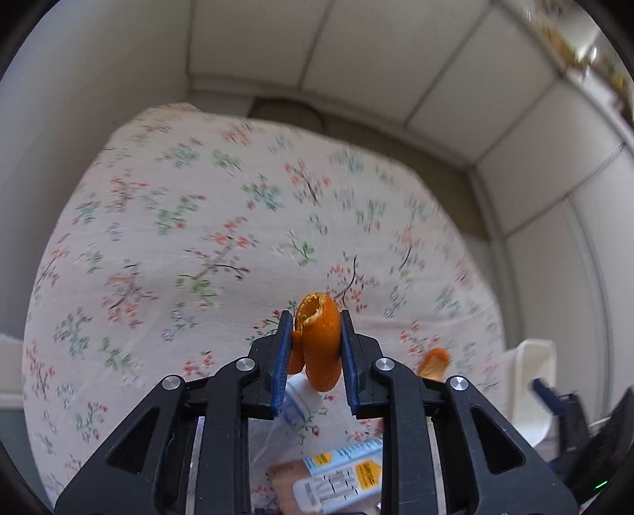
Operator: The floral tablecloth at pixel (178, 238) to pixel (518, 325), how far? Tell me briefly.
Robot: Around 0.932 m, point to point.
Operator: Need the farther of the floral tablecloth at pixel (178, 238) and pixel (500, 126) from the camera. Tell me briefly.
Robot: Farther: pixel (500, 126)
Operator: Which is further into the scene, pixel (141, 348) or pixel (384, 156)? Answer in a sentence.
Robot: Pixel (384, 156) is the farther one.
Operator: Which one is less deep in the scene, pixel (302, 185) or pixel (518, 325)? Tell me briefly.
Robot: Pixel (302, 185), it seems.
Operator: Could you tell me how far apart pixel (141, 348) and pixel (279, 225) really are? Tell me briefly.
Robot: About 0.161 m apart.
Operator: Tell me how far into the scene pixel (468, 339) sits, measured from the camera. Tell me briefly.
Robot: 0.249 m from the camera.
